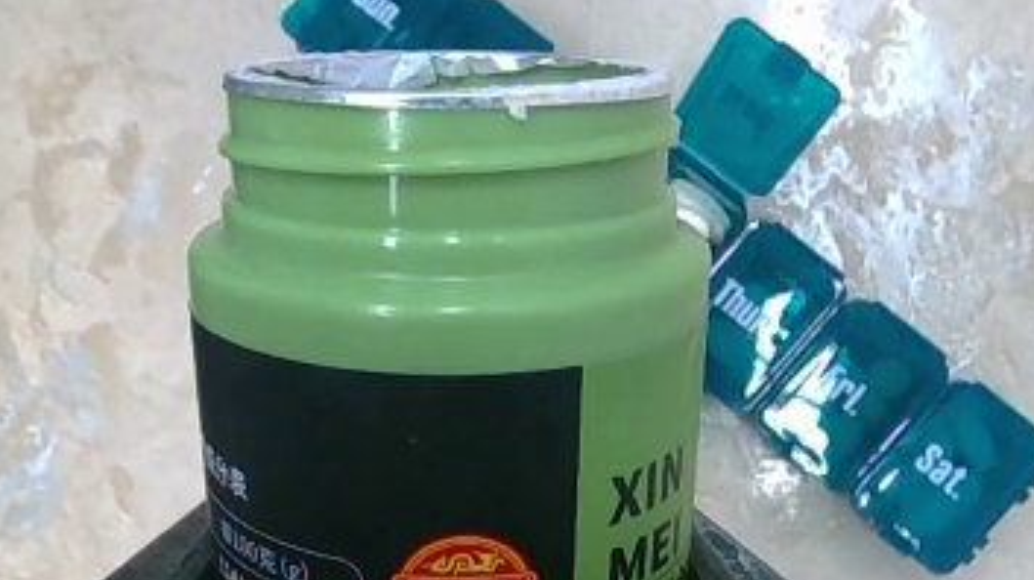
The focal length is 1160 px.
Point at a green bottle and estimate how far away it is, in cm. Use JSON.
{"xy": [452, 282], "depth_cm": 9.0}
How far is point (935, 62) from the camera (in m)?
0.279
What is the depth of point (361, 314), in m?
0.090
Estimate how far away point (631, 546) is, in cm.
10.1
